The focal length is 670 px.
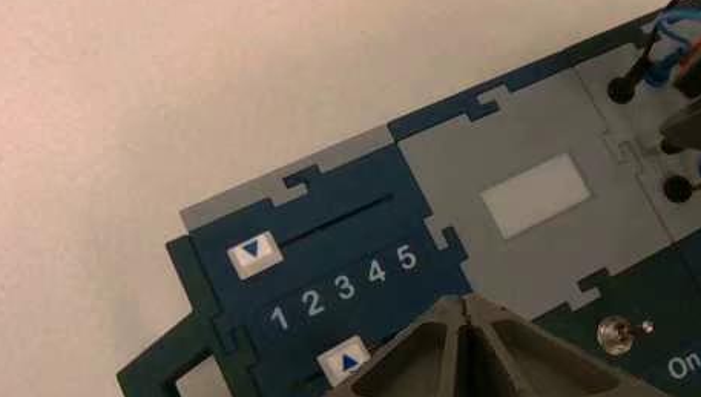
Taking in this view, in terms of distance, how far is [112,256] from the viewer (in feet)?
1.19

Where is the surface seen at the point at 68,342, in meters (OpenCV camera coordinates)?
(-0.140, 0.073, 0.348)

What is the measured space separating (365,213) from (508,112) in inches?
3.47

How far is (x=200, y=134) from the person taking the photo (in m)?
0.38

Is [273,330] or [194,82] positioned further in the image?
[194,82]

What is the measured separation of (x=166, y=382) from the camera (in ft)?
0.92

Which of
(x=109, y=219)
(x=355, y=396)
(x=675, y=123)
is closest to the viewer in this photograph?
(x=355, y=396)

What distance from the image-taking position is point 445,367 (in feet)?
0.32

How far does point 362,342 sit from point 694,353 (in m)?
0.16

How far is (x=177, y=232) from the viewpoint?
14.51 inches

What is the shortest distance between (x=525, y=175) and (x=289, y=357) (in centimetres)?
13.9

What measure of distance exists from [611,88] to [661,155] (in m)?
0.04

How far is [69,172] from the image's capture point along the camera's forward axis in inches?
14.67

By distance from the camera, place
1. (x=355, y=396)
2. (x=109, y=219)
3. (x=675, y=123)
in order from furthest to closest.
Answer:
1. (x=109, y=219)
2. (x=675, y=123)
3. (x=355, y=396)

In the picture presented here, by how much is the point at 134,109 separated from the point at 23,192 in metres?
0.07

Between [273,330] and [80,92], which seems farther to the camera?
[80,92]

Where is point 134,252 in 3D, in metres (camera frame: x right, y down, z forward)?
(-0.112, 0.029, 0.363)

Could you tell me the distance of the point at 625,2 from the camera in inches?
17.09

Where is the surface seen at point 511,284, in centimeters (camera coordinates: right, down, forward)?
(7.4, 4.0, 30.0)

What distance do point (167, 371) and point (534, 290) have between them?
163 mm

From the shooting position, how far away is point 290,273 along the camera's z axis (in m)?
0.29

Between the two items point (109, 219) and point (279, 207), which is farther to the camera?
point (109, 219)

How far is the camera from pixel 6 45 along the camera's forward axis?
390 mm
